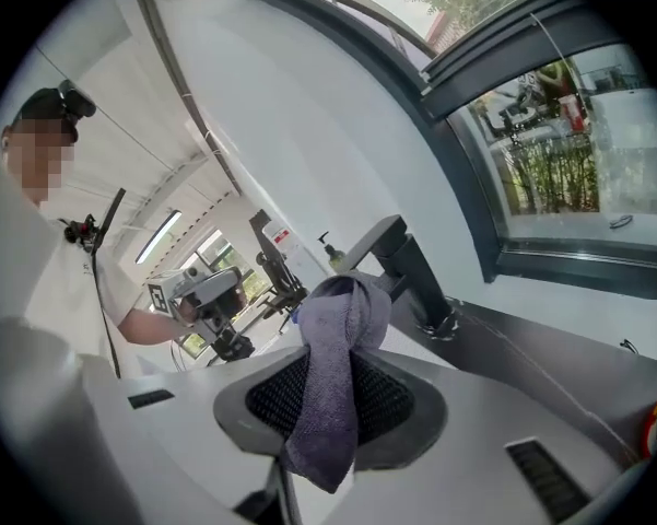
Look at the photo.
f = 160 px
the spot at pixel x=385, y=245 depth: 0.173 metres
cloth in frame: YES
depth margin the spot at pixel x=417, y=349 over the spot at pixel x=321, y=299: 0.104 metres
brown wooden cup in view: NO
